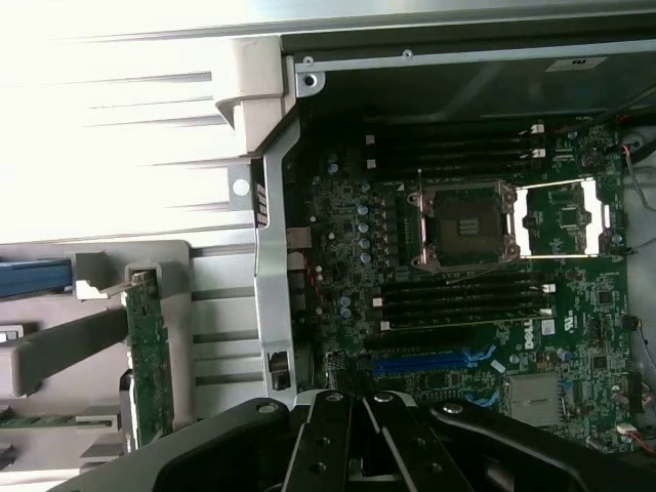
Question: what depth is the point at <459, 261> at
Answer in centimetres. Reply in plain English.
Answer: Roughly 35.1 cm.

Question: Which is farther from the spot the photo was taken from, the point at <254, 450> or the point at <121, 216>? Reply in plain English.
Answer: The point at <121, 216>.

Question: How far away from the viewer does the point at <334, 201> sit? Answer in centimetres. Reply in plain English.
Answer: It's roughly 35.0 cm from the lens.

Question: Relative to the camera, is the point at <538, 447> farther off than the point at <205, 187>?
Answer: no

